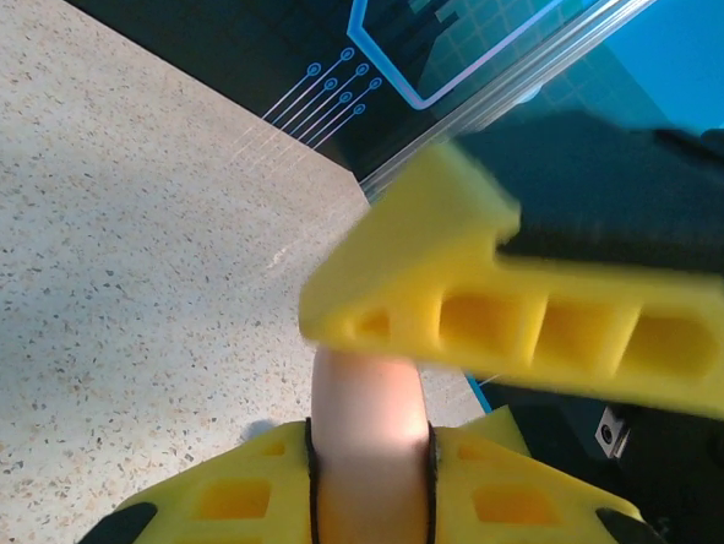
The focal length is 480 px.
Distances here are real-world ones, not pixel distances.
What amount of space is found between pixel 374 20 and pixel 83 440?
0.501 m

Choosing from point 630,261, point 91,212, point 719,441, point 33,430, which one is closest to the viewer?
point 630,261

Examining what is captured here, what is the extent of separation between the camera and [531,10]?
63.0 cm

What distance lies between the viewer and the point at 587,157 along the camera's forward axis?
6.5 centimetres

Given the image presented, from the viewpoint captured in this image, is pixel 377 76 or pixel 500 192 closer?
pixel 500 192

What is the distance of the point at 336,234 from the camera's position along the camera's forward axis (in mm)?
563

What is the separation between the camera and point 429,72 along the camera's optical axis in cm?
64.9

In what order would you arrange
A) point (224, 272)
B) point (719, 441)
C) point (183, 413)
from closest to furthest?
1. point (719, 441)
2. point (183, 413)
3. point (224, 272)

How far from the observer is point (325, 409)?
77mm

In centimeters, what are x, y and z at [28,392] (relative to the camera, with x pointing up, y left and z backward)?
(-4.8, 13.2, -18.7)

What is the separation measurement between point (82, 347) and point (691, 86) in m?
0.758

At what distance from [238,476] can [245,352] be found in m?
0.243

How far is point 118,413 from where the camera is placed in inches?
8.37

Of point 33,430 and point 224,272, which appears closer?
point 33,430

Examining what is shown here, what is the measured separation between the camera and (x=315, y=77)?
1.849ft

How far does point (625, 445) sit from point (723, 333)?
0.086m

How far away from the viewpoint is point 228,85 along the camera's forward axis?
1.688ft

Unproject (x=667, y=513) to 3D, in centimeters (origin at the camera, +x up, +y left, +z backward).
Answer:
(-5.5, -6.9, -10.5)

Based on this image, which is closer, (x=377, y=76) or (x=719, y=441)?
(x=719, y=441)

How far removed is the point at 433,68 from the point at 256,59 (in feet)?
0.835

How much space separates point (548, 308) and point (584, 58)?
0.770 meters

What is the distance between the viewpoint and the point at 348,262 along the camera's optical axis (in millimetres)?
73

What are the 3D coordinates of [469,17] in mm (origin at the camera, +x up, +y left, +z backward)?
(316, -134, -593)
